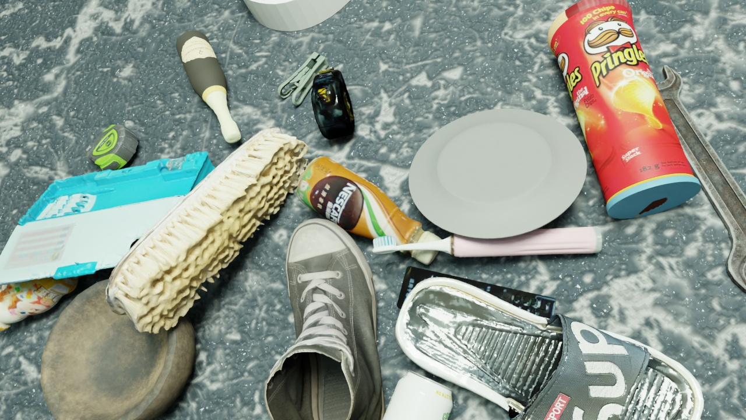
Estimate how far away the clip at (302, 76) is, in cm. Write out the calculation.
Edge pixels: (316, 52), (283, 99)
Real size across the line of sight ≈ 7.4 cm
Size in the image = sqrt((316 - 283)^2 + (99 - 52)^2) = 57 px
Focal length ≈ 530 px
Distance = focal length * real size / size in the image = 530 * 7.4 / 57 = 68.8 cm
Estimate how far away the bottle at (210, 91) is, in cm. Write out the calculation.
Edge pixels: (186, 32), (234, 143)
Real size across the line of sight ≈ 16.1 cm
Size in the image = sqrt((234 - 186)^2 + (143 - 32)^2) = 121 px
Distance = focal length * real size / size in the image = 530 * 16.1 / 121 = 70.5 cm
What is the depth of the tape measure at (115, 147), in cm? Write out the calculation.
Edge pixels: (129, 130), (97, 165)
Real size across the line of sight ≈ 6.5 cm
Size in the image = sqrt((129 - 97)^2 + (165 - 130)^2) = 47 px
Distance = focal length * real size / size in the image = 530 * 6.5 / 47 = 73.3 cm
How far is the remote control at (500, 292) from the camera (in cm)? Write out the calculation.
Edge pixels: (400, 290), (555, 300)
Real size across the line of sight ≈ 15.6 cm
Size in the image = sqrt((555 - 400)^2 + (300 - 290)^2) = 155 px
Distance = focal length * real size / size in the image = 530 * 15.6 / 155 = 53.3 cm
